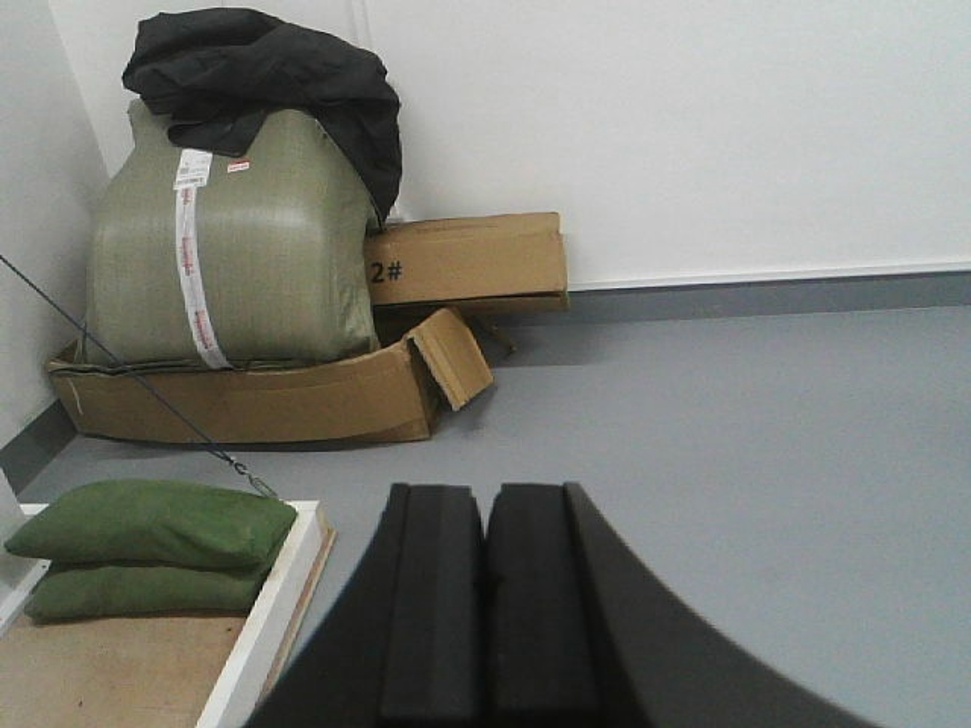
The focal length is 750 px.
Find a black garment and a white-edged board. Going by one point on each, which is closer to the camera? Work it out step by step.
Black garment: at (273, 76), depth ≈ 163.7 cm
White-edged board: at (281, 607), depth ≈ 124.0 cm
Compare the depths: 124.0 < 163.7
Closer to the camera: white-edged board
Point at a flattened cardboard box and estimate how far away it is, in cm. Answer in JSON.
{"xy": [273, 398], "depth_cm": 164.7}
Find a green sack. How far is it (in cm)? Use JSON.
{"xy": [228, 251], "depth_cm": 155.1}
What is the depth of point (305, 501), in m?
1.585
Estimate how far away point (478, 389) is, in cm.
178.2
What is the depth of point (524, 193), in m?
1.991
